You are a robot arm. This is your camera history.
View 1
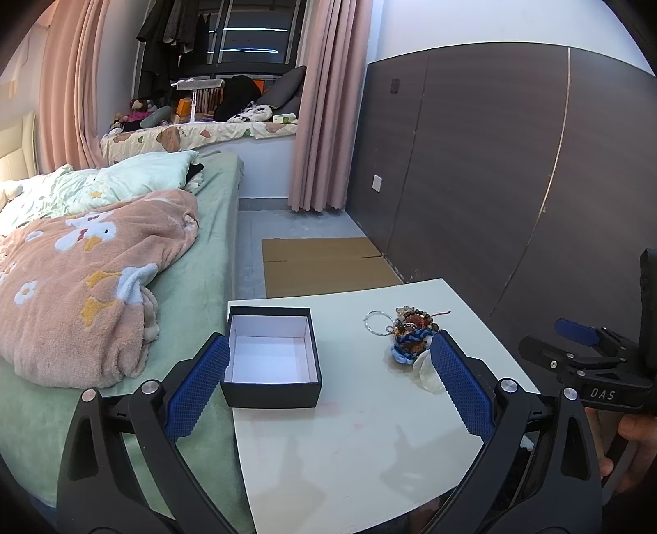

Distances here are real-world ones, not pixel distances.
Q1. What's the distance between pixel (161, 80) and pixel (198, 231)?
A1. 188.6 centimetres

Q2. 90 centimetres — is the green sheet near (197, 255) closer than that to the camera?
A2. Yes

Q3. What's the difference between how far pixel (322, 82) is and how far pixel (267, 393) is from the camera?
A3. 107.2 centimetres

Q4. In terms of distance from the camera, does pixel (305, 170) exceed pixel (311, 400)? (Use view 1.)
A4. Yes

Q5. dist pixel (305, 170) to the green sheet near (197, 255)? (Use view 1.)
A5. 128.1 centimetres

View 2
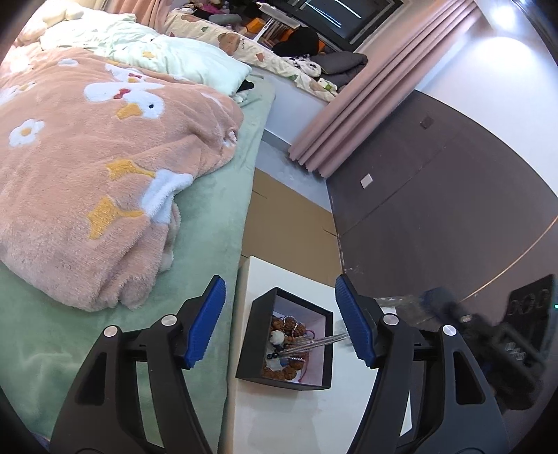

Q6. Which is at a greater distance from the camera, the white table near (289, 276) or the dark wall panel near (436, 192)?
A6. The dark wall panel

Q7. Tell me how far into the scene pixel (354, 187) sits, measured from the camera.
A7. 151.4 centimetres

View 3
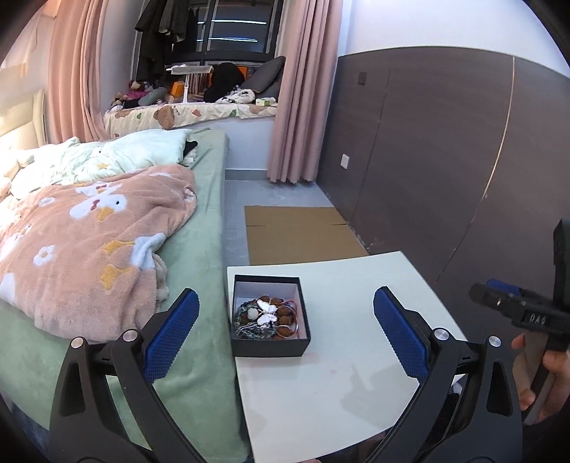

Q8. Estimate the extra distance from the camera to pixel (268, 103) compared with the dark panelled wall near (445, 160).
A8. 87.2 centimetres

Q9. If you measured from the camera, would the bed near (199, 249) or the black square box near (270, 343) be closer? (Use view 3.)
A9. The black square box

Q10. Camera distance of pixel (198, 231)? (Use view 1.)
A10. 58.4 centimetres

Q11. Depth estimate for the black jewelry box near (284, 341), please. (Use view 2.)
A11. 24.7 centimetres

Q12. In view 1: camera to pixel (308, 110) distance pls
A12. 139.0 centimetres

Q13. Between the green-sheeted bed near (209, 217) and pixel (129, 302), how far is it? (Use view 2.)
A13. 19.5 centimetres

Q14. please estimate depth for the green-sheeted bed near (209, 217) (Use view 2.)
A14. 34.4 centimetres

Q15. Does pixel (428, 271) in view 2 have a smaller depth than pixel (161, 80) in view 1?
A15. Yes

